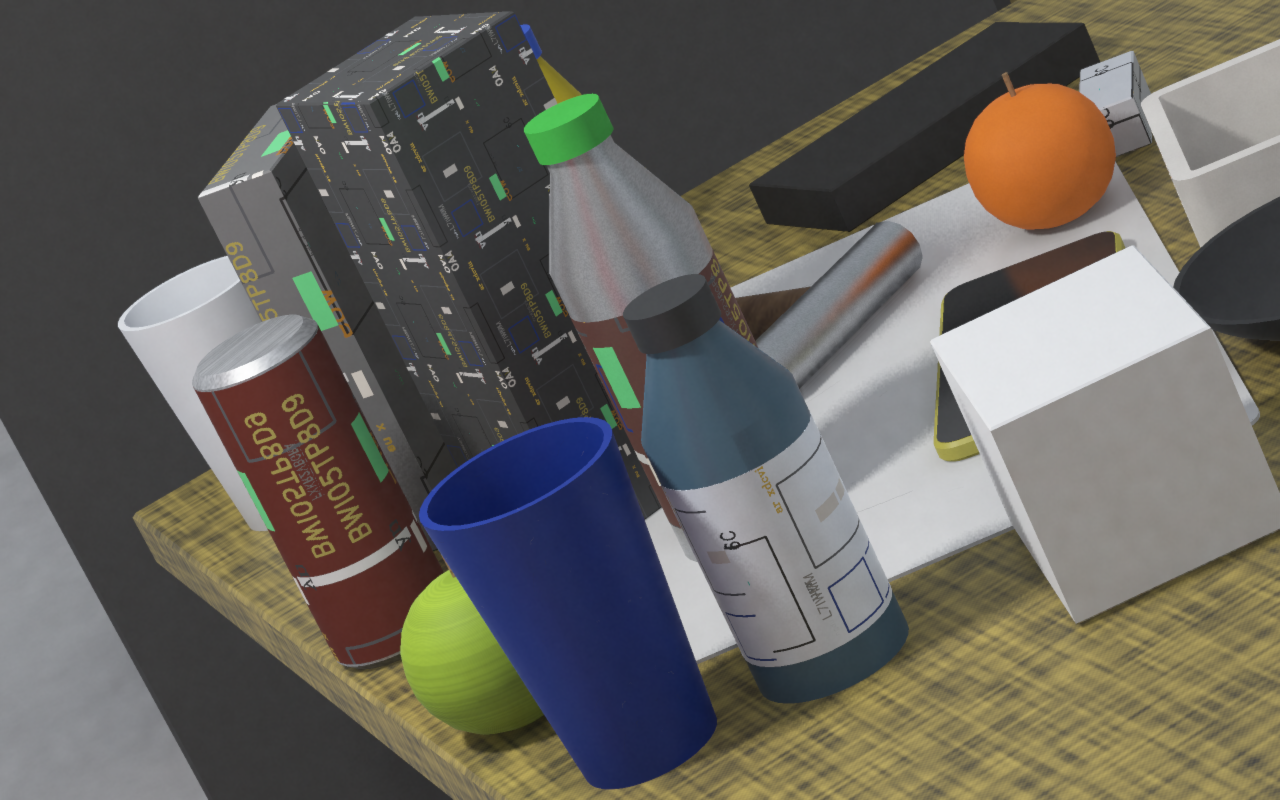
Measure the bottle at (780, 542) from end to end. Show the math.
True size: about 15.0 cm
Edges: (658, 284), (848, 687)
Apparent size = sqrt((848 - 658)^2 + (687 - 284)^2) = 446 px
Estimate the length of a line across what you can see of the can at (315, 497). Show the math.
True size: about 5.2 cm
Edges: (265, 523), (387, 461)
Apparent size = sqrt((387 - 265)^2 + (523 - 461)^2) = 137 px
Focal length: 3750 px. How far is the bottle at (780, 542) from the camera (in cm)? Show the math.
Depth = focal length * true size / apparent size = 3750 * 15.0 / 446 = 126.1 cm
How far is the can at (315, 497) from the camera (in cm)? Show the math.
Depth = focal length * true size / apparent size = 3750 * 5.2 / 137 = 142.3 cm
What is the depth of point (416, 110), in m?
1.402
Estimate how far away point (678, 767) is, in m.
1.262
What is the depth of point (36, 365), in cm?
190.8
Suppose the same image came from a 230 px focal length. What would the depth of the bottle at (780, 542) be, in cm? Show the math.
Depth = focal length * true size / apparent size = 230 * 15.0 / 446 = 7.7 cm
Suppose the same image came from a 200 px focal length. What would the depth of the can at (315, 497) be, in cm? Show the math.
Depth = focal length * true size / apparent size = 200 * 5.2 / 137 = 7.6 cm
